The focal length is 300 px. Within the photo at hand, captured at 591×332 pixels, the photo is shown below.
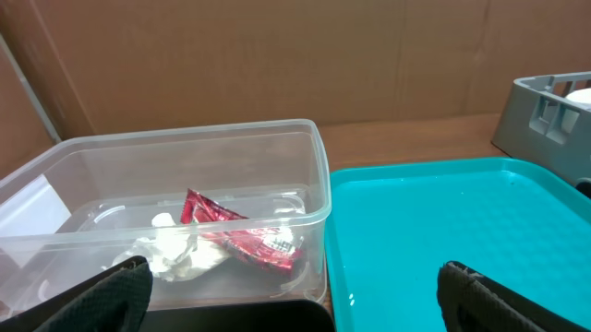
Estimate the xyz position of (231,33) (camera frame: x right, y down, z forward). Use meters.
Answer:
(-0.117, -0.238, 0.532)

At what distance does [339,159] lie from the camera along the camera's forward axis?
496mm

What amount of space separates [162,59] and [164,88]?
0.056 metres

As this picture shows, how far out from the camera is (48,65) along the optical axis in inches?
22.99

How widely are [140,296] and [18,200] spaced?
12.69 inches

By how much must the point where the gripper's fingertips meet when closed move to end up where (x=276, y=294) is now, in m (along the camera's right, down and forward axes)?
(-0.018, 0.082, 0.176)

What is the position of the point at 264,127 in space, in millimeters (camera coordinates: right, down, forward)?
(-39, -48, 365)

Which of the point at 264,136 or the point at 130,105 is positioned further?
the point at 130,105

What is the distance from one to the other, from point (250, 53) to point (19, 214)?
0.407m

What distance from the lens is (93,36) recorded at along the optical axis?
0.544m

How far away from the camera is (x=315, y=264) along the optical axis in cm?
25.5

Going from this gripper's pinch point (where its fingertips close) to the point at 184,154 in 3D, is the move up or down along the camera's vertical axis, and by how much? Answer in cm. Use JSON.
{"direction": "up", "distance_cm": 5.0}

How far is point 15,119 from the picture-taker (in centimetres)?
59.4

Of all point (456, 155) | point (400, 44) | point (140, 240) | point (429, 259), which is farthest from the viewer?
point (400, 44)

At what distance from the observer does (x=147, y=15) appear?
520 millimetres

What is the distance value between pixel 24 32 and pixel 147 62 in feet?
0.749

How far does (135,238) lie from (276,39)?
43.1 centimetres

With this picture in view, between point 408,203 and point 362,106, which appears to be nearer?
point 408,203

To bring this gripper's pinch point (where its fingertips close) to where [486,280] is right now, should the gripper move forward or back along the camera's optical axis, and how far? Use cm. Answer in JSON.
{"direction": "back", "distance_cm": 1.9}

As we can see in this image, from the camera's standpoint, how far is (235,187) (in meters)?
0.414

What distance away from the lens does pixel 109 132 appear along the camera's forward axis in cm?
65.3

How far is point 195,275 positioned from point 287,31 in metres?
0.434

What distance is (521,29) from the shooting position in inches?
20.86

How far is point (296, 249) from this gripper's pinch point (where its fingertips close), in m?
0.149

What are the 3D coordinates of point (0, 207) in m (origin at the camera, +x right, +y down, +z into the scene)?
(-0.288, 0.040, 0.289)

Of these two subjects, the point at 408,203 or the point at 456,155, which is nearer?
the point at 408,203

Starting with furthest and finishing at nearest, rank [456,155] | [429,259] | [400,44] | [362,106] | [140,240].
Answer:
[362,106]
[400,44]
[456,155]
[429,259]
[140,240]
